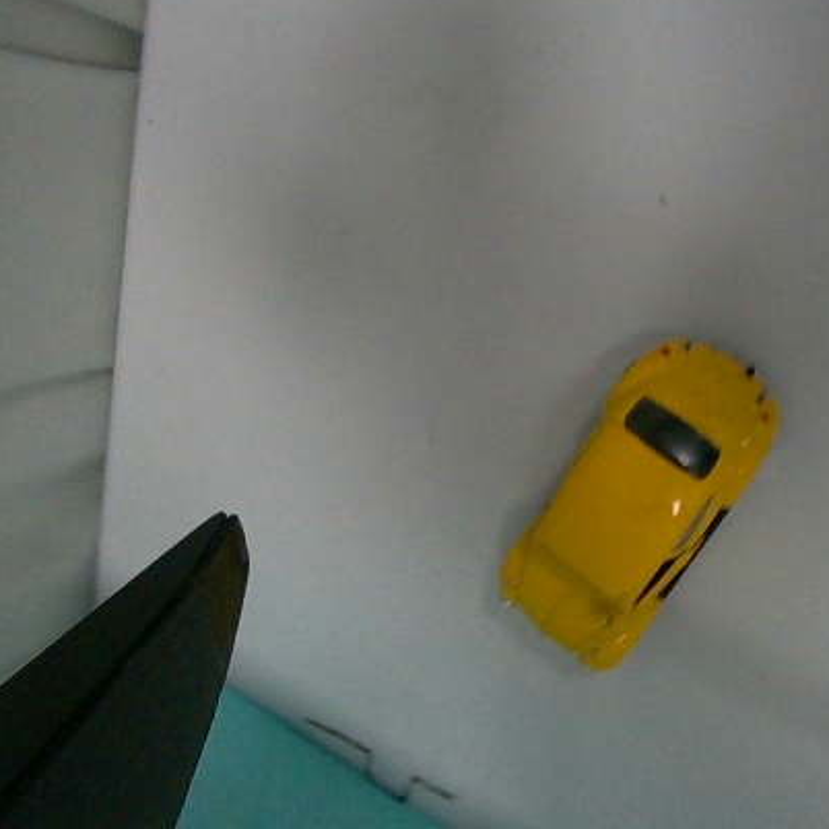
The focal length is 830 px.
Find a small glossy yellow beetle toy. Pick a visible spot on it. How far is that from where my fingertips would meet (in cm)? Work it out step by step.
Where the fingertips would meet: pixel (562, 519), depth ≈ 10.2 cm
Small glossy yellow beetle toy: pixel (640, 504), depth ≈ 21.6 cm
Forward = object depth - fingertip depth = 21.6 - 10.2 = 11.4 cm
Right of the fingertips ≈ 3.0 cm
Down from the fingertips ≈ 2.0 cm
Straight-line distance = √(forward² + right² + down²) = √(11.4² + 3.0² + 2.0²) = 12.0 cm
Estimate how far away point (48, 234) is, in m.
0.32
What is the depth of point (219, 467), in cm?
34.4
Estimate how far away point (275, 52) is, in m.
0.30
